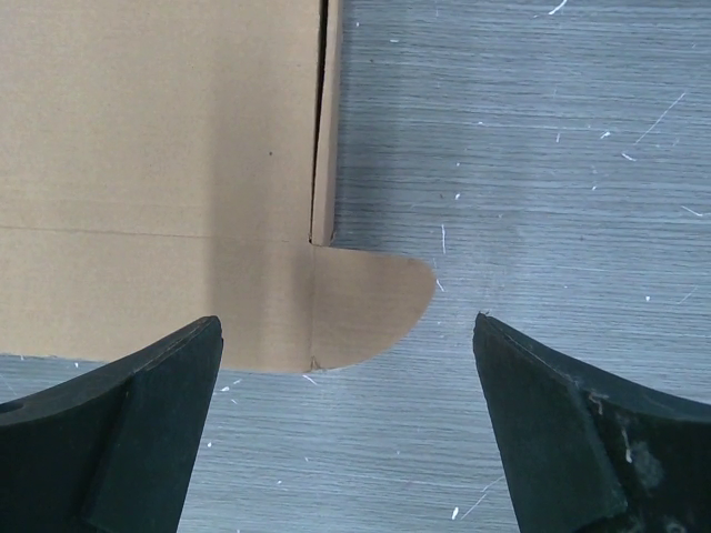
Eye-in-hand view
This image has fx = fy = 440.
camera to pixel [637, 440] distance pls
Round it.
0.06 m
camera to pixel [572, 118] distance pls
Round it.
0.24 m
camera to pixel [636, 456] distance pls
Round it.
0.06 m
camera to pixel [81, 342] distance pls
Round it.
0.20 m
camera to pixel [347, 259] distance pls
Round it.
0.19 m
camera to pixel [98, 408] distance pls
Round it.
0.08 m
